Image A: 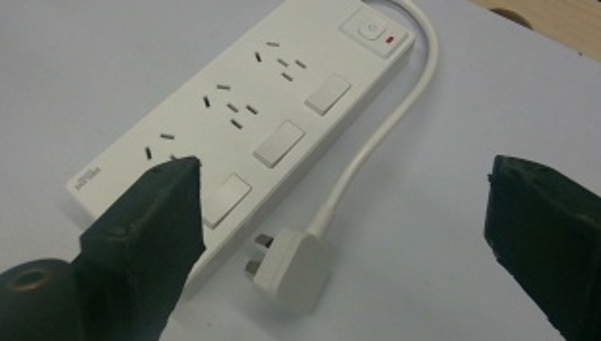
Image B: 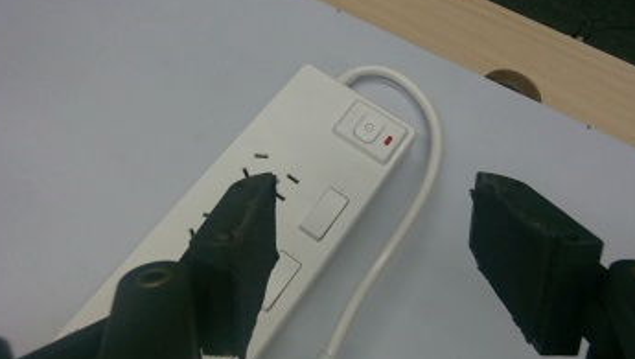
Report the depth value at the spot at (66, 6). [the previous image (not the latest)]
30.2 cm
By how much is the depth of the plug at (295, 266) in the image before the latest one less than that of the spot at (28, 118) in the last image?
7.5 cm
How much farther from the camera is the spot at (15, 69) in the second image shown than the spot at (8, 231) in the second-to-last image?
5.4 cm
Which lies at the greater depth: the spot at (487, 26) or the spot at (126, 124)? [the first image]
The spot at (487, 26)
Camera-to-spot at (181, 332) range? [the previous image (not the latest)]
21.4 cm
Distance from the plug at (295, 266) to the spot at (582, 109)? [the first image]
22.6 cm
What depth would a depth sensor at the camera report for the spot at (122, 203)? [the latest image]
24.9 cm
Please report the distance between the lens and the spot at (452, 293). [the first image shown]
22.6 cm
